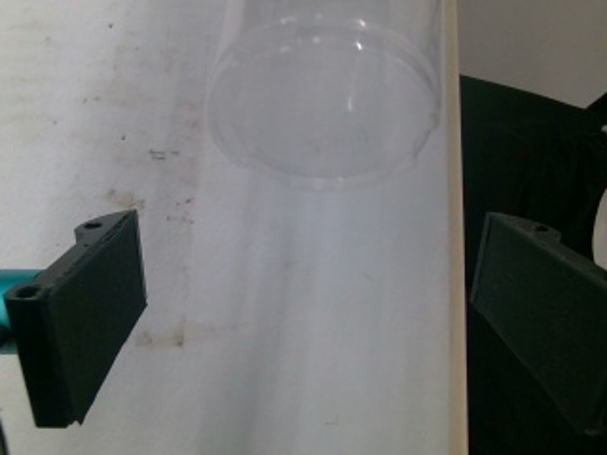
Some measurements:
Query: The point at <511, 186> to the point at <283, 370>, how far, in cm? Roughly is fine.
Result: I get 28 centimeters.
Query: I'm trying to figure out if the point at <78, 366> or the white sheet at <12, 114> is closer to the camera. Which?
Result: The point at <78, 366> is closer to the camera.
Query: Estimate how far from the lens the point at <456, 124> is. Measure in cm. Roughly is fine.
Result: It's about 25 centimeters away.
